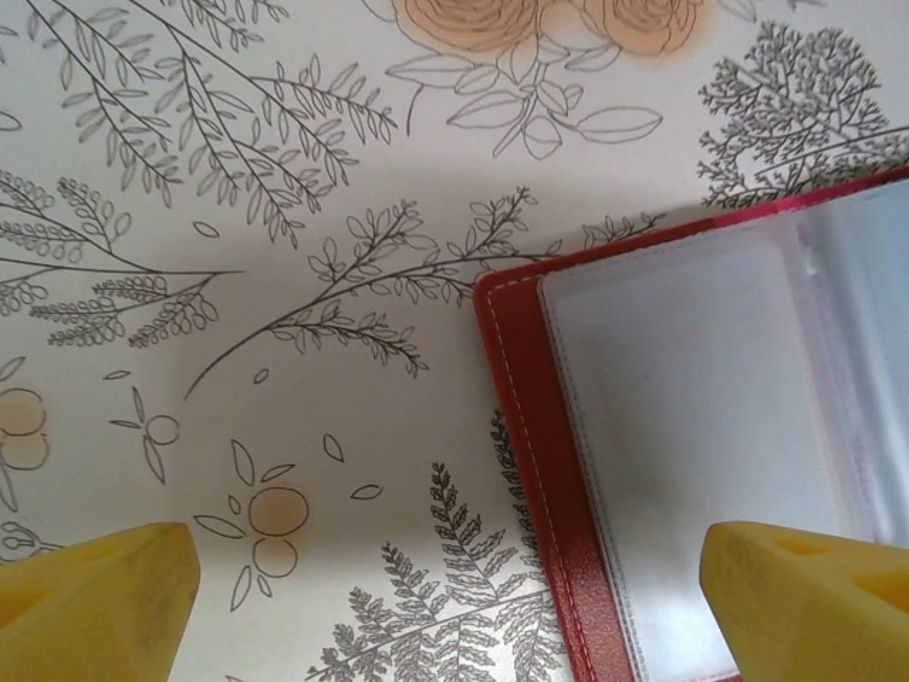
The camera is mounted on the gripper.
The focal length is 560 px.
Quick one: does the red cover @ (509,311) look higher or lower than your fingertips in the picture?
In the picture, the red cover @ (509,311) appears higher than the fingertips.
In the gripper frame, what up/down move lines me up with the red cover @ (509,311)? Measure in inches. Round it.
1 inch up.
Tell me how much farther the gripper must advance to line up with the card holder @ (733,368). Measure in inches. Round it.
2 inches.
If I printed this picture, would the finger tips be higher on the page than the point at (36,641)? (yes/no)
Yes.
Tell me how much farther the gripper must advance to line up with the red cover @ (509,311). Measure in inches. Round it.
2 inches.
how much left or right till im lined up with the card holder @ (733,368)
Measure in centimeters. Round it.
6 centimeters to the right.
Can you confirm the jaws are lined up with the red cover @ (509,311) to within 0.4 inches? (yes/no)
No.
